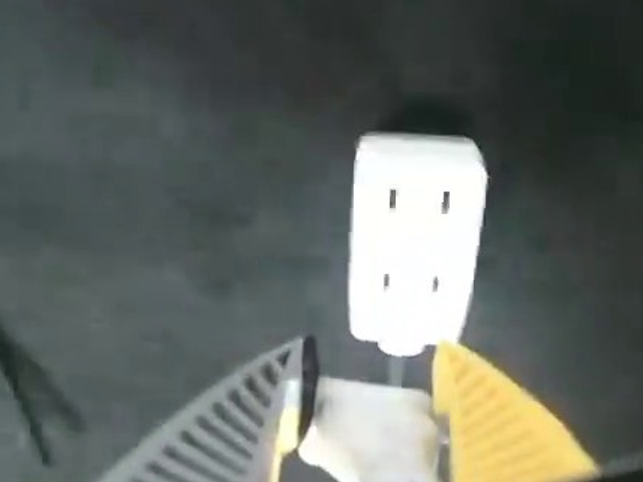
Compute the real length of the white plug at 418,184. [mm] 54
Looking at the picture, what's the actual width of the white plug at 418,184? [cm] 2.9
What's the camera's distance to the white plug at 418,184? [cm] 15.2
